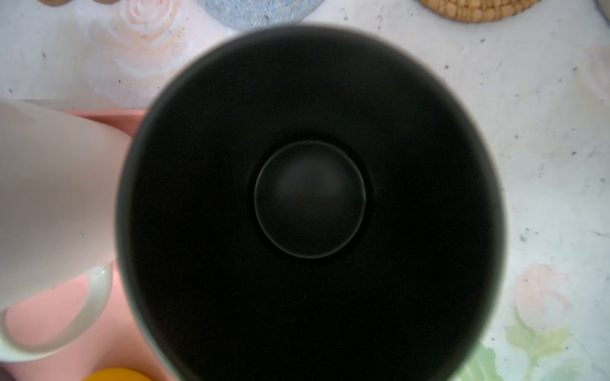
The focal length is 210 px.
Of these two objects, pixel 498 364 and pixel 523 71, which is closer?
pixel 523 71

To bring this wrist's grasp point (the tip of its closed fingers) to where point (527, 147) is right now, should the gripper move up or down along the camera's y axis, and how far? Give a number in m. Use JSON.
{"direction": "up", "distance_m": 0.082}

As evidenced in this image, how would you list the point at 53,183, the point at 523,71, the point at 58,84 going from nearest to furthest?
the point at 53,183 < the point at 523,71 < the point at 58,84

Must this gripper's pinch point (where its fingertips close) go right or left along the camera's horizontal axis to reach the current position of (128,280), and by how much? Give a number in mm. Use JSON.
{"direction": "left", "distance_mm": 37}

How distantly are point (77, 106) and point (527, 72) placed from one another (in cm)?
28.5

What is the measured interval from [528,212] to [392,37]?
131mm

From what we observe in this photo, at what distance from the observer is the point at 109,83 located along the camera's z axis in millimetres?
143

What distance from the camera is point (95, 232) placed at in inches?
3.90

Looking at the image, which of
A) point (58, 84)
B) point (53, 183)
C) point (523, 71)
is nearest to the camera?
point (53, 183)

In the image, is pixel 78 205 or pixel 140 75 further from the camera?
pixel 140 75

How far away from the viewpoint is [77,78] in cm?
14.5

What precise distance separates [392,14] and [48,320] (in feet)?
1.035

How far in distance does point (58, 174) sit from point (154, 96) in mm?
80

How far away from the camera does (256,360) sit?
67mm

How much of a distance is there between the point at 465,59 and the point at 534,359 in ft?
0.622

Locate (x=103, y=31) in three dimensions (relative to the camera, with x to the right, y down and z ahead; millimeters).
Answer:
(-128, -104, 140)

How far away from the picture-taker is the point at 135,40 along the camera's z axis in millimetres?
139

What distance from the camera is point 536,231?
0.441 ft

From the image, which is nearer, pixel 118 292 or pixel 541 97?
pixel 541 97

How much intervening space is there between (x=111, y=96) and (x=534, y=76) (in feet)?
0.865

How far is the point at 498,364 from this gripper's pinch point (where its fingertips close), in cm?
15.7

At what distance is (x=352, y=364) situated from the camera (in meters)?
0.066

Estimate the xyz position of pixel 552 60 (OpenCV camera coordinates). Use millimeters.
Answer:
(145, -76, 123)

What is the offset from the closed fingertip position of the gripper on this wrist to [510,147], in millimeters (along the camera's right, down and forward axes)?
(130, -82, 36)

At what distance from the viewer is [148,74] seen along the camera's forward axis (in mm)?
141

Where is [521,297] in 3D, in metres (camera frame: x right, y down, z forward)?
(0.146, 0.058, 0.140)

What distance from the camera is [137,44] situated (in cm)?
13.9
